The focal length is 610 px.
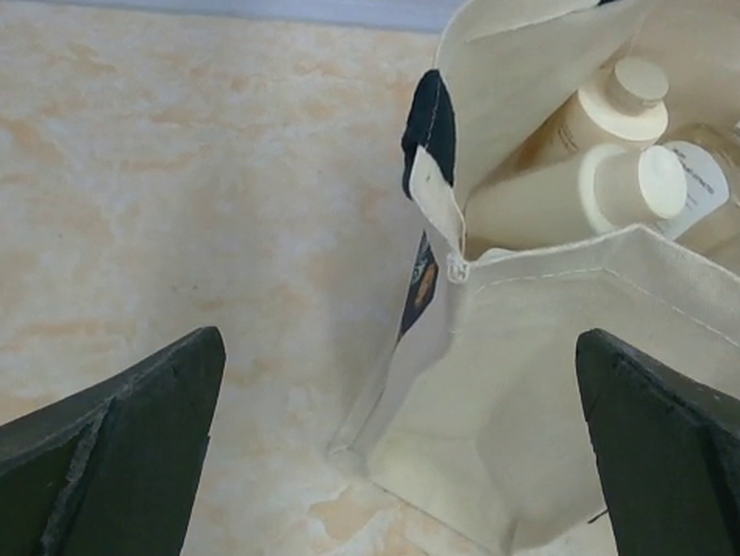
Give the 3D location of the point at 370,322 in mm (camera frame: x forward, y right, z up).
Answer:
(451, 1, -33)

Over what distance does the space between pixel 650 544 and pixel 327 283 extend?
369 mm

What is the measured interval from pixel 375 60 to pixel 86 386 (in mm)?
392

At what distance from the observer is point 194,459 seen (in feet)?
0.43

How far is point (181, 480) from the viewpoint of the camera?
4.93 inches

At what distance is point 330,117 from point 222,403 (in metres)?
0.27

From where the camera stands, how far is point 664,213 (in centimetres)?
35.4

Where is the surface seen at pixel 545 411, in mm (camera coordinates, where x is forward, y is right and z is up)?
(310, 90, -69)

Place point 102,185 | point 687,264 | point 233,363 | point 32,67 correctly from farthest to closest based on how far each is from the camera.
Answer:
point 32,67
point 102,185
point 233,363
point 687,264

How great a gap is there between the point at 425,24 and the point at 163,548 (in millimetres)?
614

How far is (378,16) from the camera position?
62.6 cm

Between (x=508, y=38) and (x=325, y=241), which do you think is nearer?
(x=508, y=38)

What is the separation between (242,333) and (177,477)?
313 mm

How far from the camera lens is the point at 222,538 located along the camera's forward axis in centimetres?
36.6

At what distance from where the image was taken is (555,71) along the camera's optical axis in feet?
1.15

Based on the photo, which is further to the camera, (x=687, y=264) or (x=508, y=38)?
(x=508, y=38)

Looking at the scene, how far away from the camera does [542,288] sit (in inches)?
8.63

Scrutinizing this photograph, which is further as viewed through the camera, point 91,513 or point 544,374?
point 544,374

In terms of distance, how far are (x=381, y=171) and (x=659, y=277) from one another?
342mm

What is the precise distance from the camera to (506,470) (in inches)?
14.83

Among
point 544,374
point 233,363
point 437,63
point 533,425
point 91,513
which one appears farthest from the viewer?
point 233,363

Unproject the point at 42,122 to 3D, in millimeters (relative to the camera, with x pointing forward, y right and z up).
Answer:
(495, -262, 125)

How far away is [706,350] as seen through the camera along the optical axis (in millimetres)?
220
